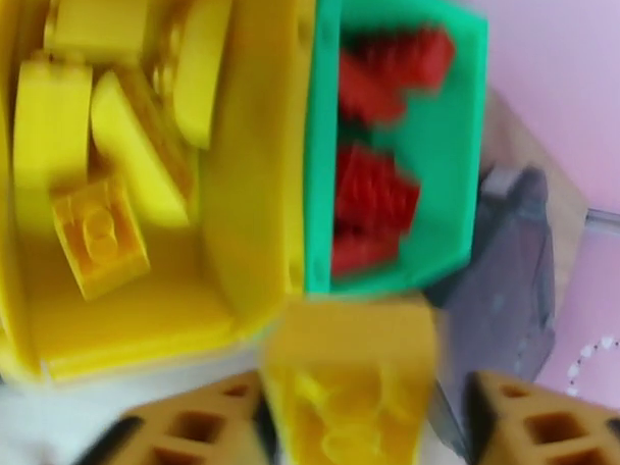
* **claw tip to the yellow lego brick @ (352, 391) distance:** 0.022 meters
